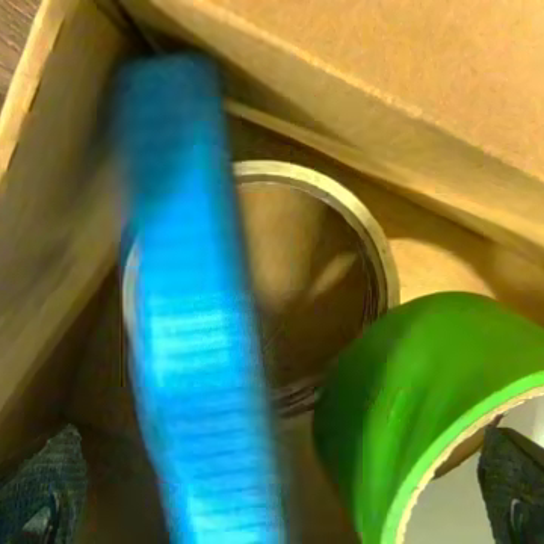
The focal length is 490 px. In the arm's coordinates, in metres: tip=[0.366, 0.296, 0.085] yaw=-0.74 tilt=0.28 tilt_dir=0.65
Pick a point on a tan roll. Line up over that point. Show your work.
Tan roll: pixel (313, 272)
Going straight down, the gripper lands at: (274, 326)
Offset right in the picture ≈ 0.015 m
Offset up in the picture ≈ 0.021 m
Picture right, in the arm's axes = (cos(yaw), sin(yaw)) = (cos(-0.74), sin(-0.74)) = (0.738, -0.674)
Picture up, in the arm's axes = (-sin(yaw), cos(yaw)) = (0.674, 0.738)
Move = offset right × picture right + offset up × picture up = 0.015 × (0.738, -0.674) + 0.021 × (0.674, 0.738) = (0.025, 0.005) m
New position = tip + move = (0.366, 0.296) + (0.025, 0.005) = (0.391, 0.301) m
Length of the move = √(0.025² + 0.005²) = 0.025 m
Lined up already (within 0.02 m)? 0.025 ≥ 0.02, so no
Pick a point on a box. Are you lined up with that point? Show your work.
Box: pixel (3, 302)
Going straight down, the gripper lands at: (274, 326)
Offset right in the picture ≈ -0.056 m
Offset up in the picture ≈ 0.027 m
Picture right, in the arm's axes = (cos(yaw), sin(yaw)) = (cos(-0.74), sin(-0.74)) = (0.738, -0.674)
Picture up, in the arm's axes = (-sin(yaw), cos(yaw)) = (0.674, 0.738)
Move = offset right × picture right + offset up × picture up = -0.056 × (0.738, -0.674) + 0.027 × (0.674, 0.738) = (-0.023, 0.058) m
New position = tip + move = (0.366, 0.296) + (-0.023, 0.058) = (0.343, 0.354) m
Length of the move = √((-0.023)² + 0.058²) = 0.062 m
Lined up (within 0.02 m)? 0.062 ≥ 0.02, so no
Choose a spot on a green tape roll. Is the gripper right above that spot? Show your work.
Green tape roll: pixel (457, 393)
Going straight down, the gripper lands at: (274, 326)
Offset right in the picture ≈ 0.044 m
Offset up in the picture ≈ 0.001 m
Picture right, in the arm's axes = (cos(yaw), sin(yaw)) = (cos(-0.74), sin(-0.74)) = (0.738, -0.674)
Picture up, in the arm's axes = (-sin(yaw), cos(yaw)) = (0.674, 0.738)
Move = offset right × picture right + offset up × picture up = 0.044 × (0.738, -0.674) + 0.001 × (0.674, 0.738) = (0.033, -0.029) m
New position = tip + move = (0.366, 0.296) + (0.033, -0.029) = (0.399, 0.267) m
Length of the move = √(0.033² + (-0.029)²) = 0.044 m
Lined up (within 0.02 m)? 0.044 ≥ 0.02, so no
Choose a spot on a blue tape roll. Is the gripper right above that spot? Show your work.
Blue tape roll: pixel (192, 302)
Going straight down, the gripper lands at: (274, 326)
Offset right in the picture ≈ -0.018 m
Offset up in the picture ≈ 0.027 m
Picture right, in the arm's axes = (cos(yaw), sin(yaw)) = (cos(-0.74), sin(-0.74)) = (0.738, -0.674)
Picture up, in the arm's axes = (-sin(yaw), cos(yaw)) = (0.674, 0.738)
Move = offset right × picture right + offset up × picture up = -0.018 × (0.738, -0.674) + 0.027 × (0.674, 0.738) = (0.005, 0.032) m
New position = tip + move = (0.366, 0.296) + (0.005, 0.032) = (0.371, 0.328) m
Length of the move = √(0.005² + 0.032²) = 0.032 m
Lined up (within 0.02 m)? 0.032 ≥ 0.02, so no
